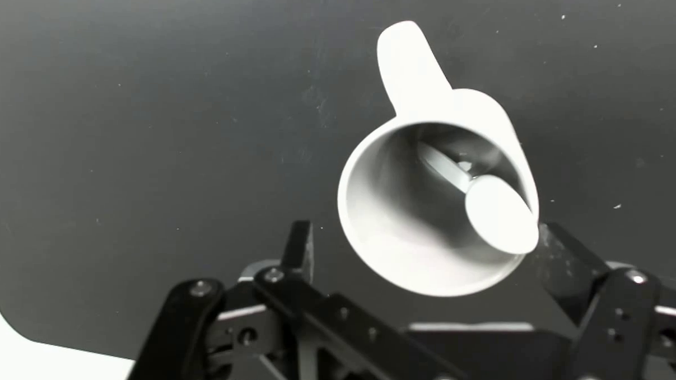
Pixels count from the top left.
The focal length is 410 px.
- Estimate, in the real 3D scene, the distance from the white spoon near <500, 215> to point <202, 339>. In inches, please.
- 5 inches
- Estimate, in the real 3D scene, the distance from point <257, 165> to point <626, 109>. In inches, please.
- 11 inches
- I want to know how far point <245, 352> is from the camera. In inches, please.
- 5 inches
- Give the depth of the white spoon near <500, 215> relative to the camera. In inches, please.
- 7 inches
